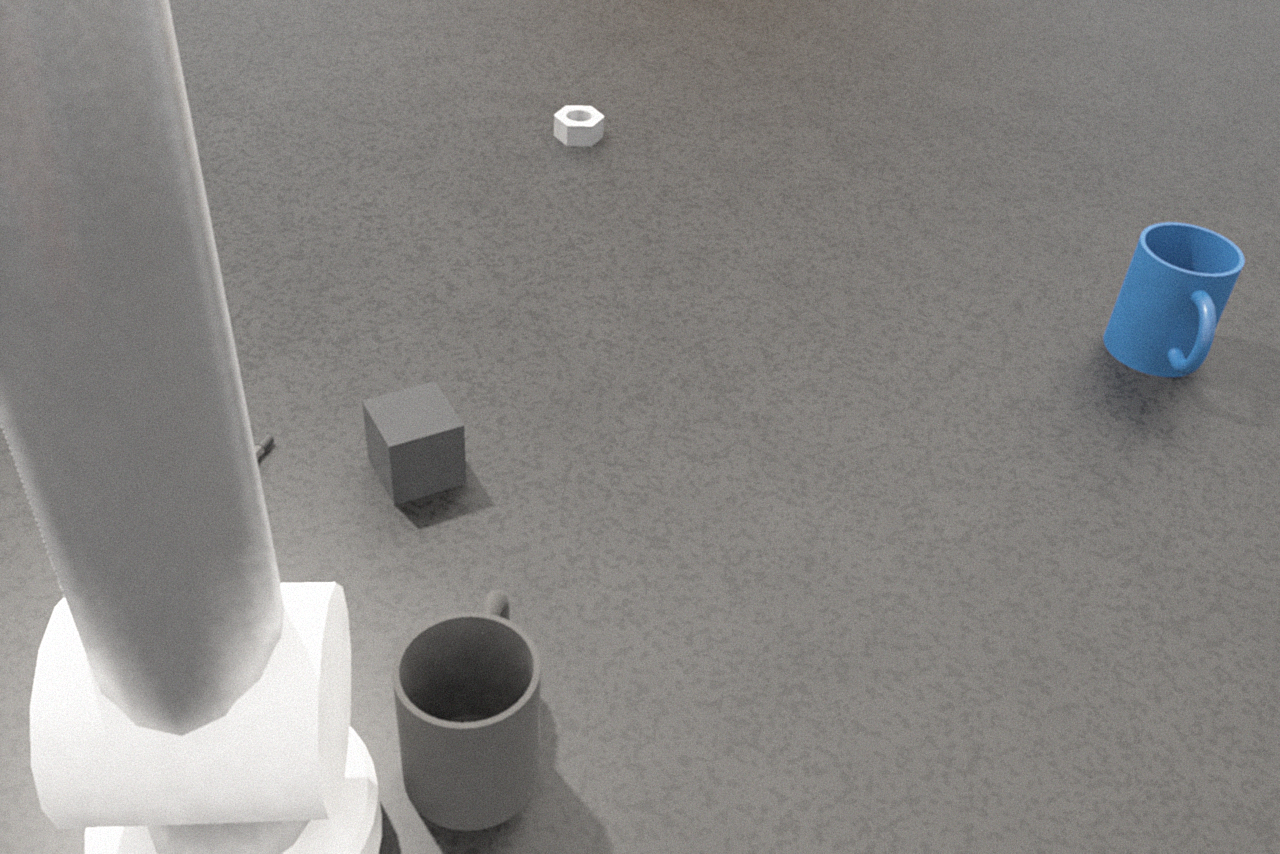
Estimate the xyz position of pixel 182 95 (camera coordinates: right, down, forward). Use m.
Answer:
(-0.124, -0.090, 0.337)

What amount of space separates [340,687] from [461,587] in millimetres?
182

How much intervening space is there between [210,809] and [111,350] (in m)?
0.210

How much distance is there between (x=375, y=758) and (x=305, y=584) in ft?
0.477

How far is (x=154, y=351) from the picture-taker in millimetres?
353

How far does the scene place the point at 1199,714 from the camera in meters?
0.662

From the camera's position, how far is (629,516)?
75.1 cm

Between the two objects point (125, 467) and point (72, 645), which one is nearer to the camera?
point (125, 467)

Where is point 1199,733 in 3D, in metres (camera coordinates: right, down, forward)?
(0.294, 0.161, 0.652)

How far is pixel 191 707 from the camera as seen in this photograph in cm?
44.8

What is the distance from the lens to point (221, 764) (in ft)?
1.507

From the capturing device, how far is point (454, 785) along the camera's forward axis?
22.05 inches

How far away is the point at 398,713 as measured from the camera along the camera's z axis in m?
0.555

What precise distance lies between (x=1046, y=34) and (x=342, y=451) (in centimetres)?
98.2

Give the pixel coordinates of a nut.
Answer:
[578,126]

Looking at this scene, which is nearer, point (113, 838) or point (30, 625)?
point (113, 838)

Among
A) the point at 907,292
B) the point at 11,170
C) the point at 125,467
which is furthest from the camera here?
the point at 907,292

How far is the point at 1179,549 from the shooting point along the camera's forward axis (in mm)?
758
